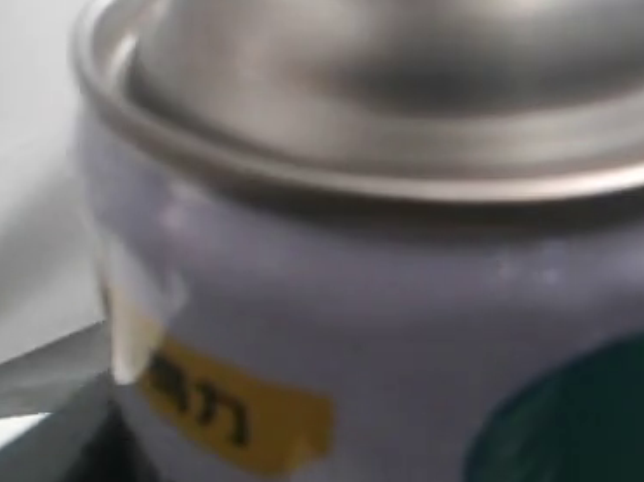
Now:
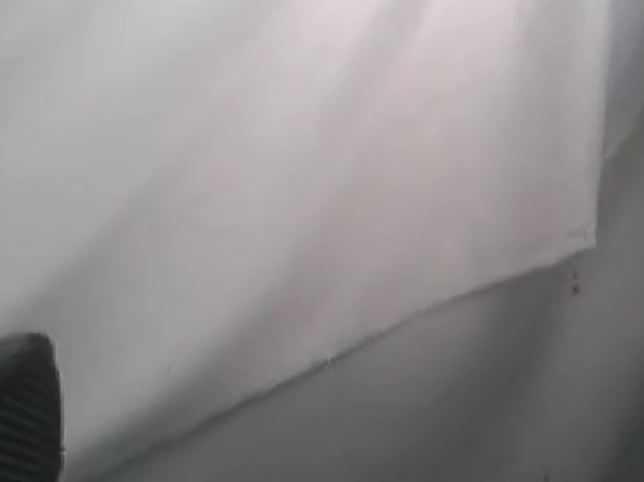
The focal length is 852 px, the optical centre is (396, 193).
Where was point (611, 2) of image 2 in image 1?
out of view
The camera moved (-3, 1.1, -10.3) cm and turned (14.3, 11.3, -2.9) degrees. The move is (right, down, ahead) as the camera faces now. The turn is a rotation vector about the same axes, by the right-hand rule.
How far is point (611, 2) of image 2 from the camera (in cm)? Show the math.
In image 1: out of view, so can't triangulate
Depth ≈ 100.7 cm
